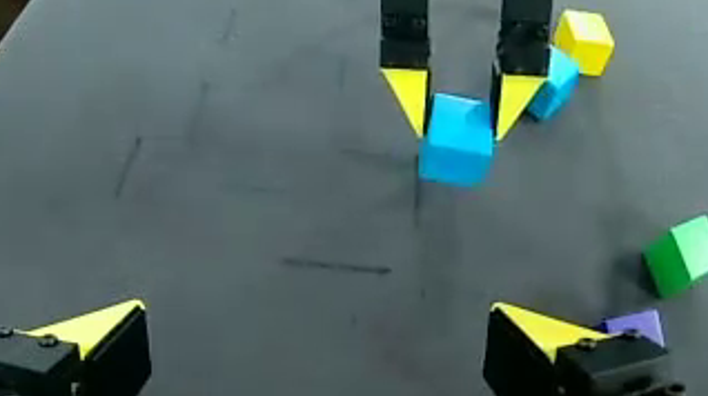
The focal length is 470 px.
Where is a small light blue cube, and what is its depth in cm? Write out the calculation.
Pixel: (455, 156)
Edges: (451, 184), (465, 98)
Span in the image = sqrt((465 - 451)^2 + (184 - 98)^2) = 87 px
True span ≈ 4.1 cm
Depth = focal length * true span / span in the image = 470 * 4.1 / 87 = 22.1 cm
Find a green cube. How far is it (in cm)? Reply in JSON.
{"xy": [686, 252], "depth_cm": 17.2}
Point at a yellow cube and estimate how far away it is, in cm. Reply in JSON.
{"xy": [584, 34], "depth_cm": 25.7}
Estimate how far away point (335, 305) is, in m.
0.207
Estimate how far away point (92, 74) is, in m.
0.306
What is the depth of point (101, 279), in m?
0.219
